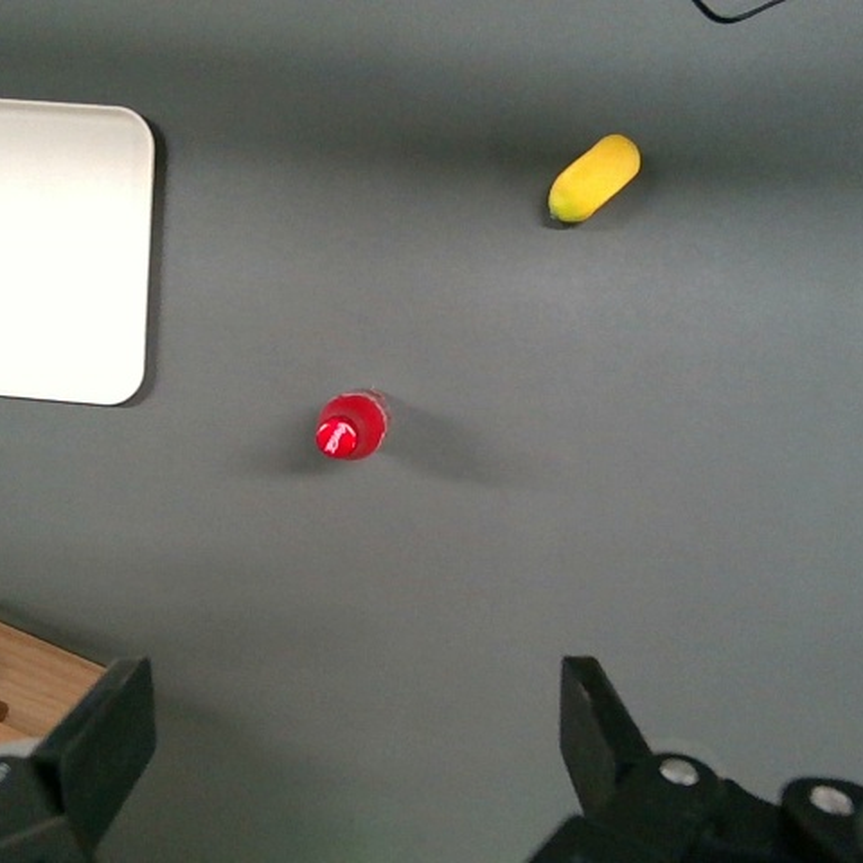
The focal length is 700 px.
[INFO] the bottle at 355,418 range from camera (m): 0.478
[INFO] hand-cam up/down offset from the tool axis to the bottle at 355,418 (m; use signs: + is up): +0.021
